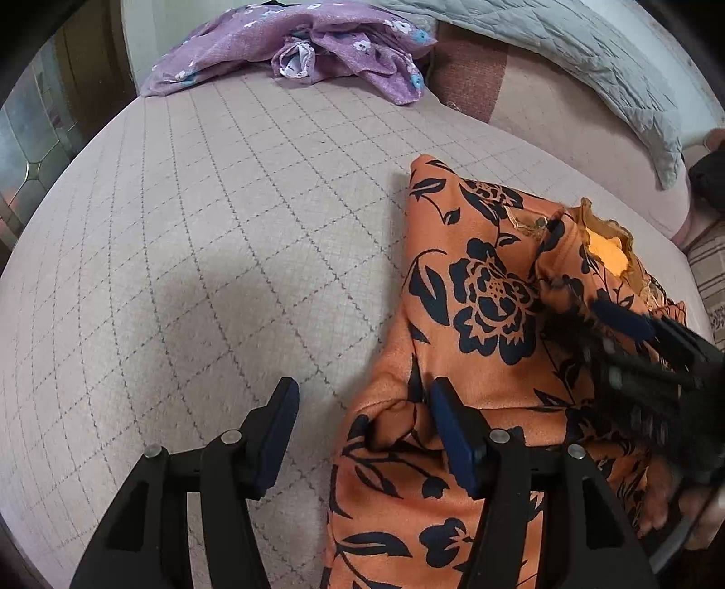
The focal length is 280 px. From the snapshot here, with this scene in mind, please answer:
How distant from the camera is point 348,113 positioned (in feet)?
0.704

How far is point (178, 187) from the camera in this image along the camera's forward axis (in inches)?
6.07

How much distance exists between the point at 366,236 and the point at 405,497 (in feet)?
0.431

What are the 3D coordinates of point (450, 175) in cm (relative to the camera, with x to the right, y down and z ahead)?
(5.6, -8.5, 15.5)

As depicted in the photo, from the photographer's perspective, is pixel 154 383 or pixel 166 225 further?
pixel 166 225

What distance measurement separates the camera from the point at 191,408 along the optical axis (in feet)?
0.336

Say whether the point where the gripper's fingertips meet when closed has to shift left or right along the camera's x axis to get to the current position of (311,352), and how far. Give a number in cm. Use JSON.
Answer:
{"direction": "left", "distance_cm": 2.2}

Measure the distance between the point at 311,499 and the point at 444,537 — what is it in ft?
0.190

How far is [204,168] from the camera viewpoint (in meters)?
0.164

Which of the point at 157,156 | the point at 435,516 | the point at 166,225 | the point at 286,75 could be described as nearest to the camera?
the point at 435,516

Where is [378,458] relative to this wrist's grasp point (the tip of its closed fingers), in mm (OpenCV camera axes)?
(7, 23, -34)

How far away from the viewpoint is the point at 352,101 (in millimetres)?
228

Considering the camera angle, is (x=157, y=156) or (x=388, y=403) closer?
(x=388, y=403)

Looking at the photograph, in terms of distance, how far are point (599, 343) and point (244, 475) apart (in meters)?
0.153

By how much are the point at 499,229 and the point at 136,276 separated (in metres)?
0.222

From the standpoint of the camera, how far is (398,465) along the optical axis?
0.095 meters

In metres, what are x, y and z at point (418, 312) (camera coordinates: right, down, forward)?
(0.025, 0.002, 0.122)

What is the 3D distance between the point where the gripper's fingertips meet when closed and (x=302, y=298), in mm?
49

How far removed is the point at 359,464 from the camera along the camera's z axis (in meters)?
0.095

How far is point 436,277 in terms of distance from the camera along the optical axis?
0.129 meters

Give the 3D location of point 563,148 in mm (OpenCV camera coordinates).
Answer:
(304, -242, 281)

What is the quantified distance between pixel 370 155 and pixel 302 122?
7.7 centimetres

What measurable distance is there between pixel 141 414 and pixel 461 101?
479 mm

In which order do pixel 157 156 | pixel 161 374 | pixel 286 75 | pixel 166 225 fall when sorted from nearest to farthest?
pixel 161 374
pixel 166 225
pixel 157 156
pixel 286 75

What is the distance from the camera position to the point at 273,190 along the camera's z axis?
0.527ft

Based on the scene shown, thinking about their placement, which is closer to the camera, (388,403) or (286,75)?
(388,403)

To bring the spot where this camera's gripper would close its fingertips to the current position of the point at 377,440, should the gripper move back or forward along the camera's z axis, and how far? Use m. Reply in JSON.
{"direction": "back", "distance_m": 0.029}
